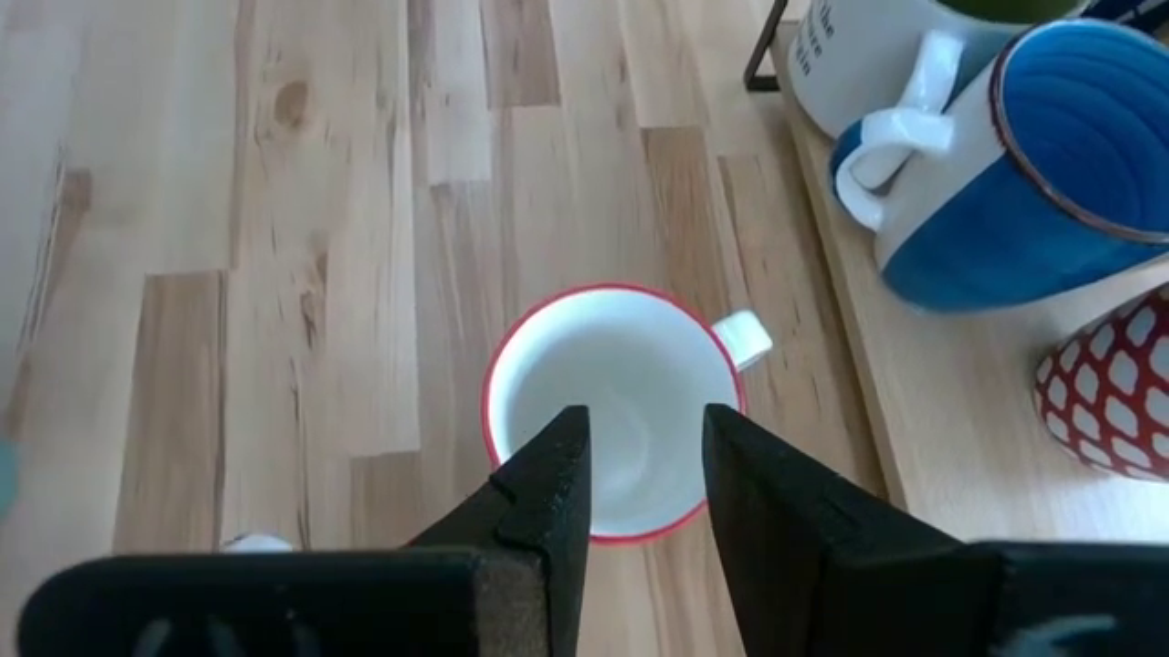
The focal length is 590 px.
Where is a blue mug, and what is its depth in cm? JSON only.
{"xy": [1020, 212], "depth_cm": 19.1}
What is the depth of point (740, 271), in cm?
32.7
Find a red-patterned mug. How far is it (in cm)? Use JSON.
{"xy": [1102, 376], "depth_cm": 22.9}
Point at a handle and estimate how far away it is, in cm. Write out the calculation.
Position in the image: (740, 331)
Edge pixels: (731, 316), (757, 360)
Apparent size = √((757 − 731)² + (360 − 316)²) = 51 px
True size ≈ 1.8 cm
Distance = focal length × true size ÷ apparent size = 590 × 1.8 ÷ 51 = 20.8 cm
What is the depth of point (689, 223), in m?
0.333
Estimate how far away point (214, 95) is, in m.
0.329
